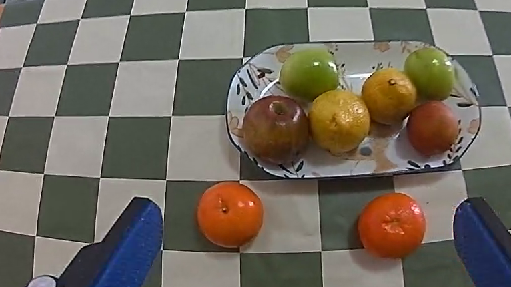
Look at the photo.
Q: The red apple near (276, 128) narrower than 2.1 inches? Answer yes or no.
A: no
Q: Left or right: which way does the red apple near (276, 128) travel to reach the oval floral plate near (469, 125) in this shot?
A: right
